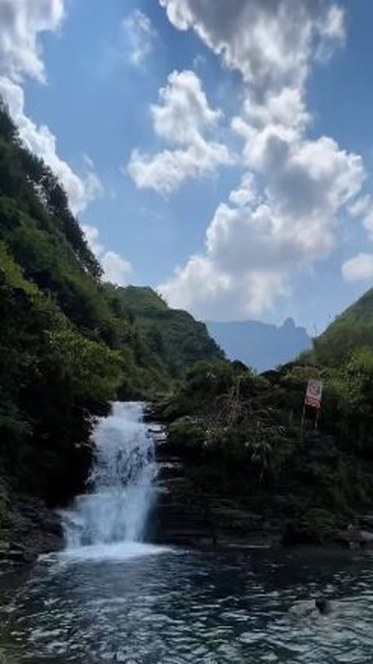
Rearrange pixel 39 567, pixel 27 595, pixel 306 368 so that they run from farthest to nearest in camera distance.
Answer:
1. pixel 306 368
2. pixel 39 567
3. pixel 27 595

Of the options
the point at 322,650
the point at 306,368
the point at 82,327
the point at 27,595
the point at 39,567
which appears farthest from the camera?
the point at 82,327

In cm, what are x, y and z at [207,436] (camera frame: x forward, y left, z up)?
(3162, -90, -441)

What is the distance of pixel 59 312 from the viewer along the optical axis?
164 ft

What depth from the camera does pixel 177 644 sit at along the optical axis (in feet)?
52.3

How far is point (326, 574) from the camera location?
77.7 feet

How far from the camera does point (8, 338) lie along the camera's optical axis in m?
29.8

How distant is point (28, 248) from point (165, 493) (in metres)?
42.7

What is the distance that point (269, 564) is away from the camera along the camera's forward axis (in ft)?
82.7

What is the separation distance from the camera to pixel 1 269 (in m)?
30.6

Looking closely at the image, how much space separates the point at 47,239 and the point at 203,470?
53.0 m

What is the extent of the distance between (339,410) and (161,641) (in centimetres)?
2117

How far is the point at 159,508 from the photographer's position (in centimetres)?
2984

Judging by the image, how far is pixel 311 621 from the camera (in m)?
17.6

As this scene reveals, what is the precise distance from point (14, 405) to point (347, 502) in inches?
585

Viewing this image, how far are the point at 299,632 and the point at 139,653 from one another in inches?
149

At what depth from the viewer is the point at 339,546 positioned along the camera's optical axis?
29.2 metres

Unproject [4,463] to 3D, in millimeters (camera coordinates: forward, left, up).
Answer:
(29188, 7089, -5124)

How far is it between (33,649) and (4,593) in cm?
483

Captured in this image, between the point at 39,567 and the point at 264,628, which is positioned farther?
the point at 39,567

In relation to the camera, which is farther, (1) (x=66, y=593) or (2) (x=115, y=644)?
(1) (x=66, y=593)

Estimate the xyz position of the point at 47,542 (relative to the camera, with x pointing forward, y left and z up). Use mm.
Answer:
(26453, 4918, -7412)

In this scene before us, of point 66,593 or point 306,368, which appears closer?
point 66,593
